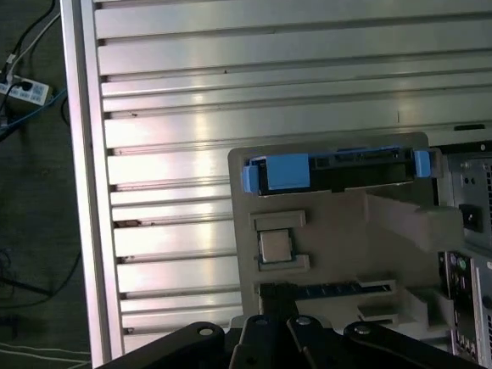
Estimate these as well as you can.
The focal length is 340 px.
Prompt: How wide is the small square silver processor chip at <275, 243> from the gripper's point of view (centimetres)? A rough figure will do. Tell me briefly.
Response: About 3 centimetres, judging by the image.

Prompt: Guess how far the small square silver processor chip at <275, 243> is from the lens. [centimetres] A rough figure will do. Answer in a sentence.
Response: The depth is 35 centimetres.

